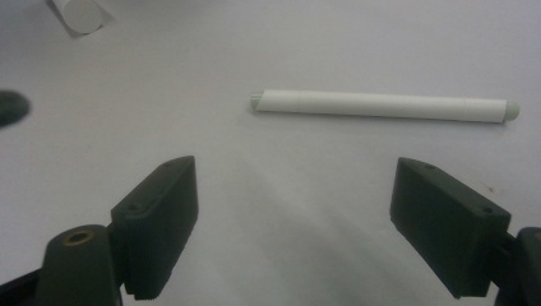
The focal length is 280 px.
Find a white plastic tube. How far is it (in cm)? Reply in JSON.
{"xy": [290, 101], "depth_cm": 16.1}
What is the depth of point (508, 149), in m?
0.14
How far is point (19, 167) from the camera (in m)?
0.16
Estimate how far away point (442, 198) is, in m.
0.07
